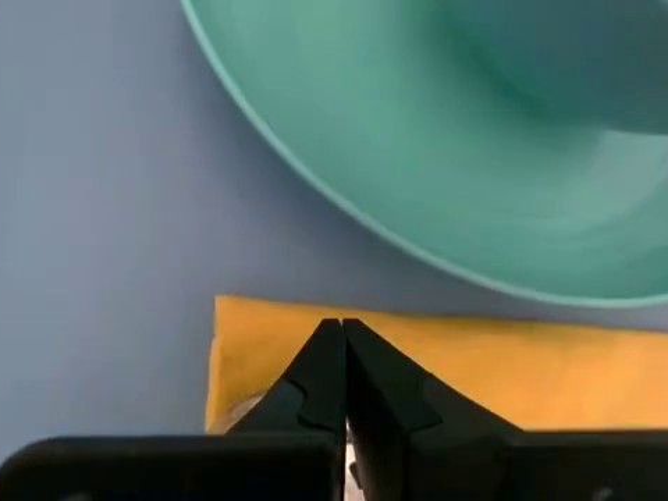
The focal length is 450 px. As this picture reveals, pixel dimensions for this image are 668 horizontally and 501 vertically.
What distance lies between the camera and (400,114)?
16.2 centimetres

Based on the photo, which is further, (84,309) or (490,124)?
(490,124)

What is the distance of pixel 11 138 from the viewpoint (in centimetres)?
13.4

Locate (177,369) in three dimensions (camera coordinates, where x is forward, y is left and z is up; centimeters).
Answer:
(13.4, 4.8, -3.7)

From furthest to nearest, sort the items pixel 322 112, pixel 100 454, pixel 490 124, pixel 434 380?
pixel 490 124 → pixel 322 112 → pixel 434 380 → pixel 100 454

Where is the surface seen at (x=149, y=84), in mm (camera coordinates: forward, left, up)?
(149, 63, 57)

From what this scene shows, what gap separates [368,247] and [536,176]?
0.07 m

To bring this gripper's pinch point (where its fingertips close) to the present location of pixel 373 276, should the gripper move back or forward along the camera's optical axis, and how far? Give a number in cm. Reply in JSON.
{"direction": "forward", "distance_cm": 4.6}

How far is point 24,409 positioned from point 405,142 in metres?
0.15

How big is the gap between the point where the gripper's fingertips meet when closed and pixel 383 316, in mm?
44

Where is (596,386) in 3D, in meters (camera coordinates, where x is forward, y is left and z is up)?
(0.164, -0.091, -0.048)

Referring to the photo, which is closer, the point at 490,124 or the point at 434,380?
the point at 434,380

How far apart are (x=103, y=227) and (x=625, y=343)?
18.5 centimetres

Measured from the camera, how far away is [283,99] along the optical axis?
142 mm

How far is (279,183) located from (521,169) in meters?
0.09

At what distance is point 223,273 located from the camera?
0.470ft

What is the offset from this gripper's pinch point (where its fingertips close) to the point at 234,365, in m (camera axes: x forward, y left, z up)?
(0.024, 0.031, -0.015)

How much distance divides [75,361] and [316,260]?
81 millimetres

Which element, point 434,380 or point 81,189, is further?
point 81,189

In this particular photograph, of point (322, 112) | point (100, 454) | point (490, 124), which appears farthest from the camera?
point (490, 124)

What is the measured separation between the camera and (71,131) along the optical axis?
139 mm

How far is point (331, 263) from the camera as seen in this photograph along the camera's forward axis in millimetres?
153

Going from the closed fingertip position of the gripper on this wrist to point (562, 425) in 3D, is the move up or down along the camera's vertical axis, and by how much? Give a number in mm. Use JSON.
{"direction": "down", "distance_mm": 39}

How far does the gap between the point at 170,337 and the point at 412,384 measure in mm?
89

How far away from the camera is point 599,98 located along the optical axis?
131mm

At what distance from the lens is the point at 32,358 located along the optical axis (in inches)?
4.88

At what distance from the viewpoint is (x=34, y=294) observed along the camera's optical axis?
12.7 cm
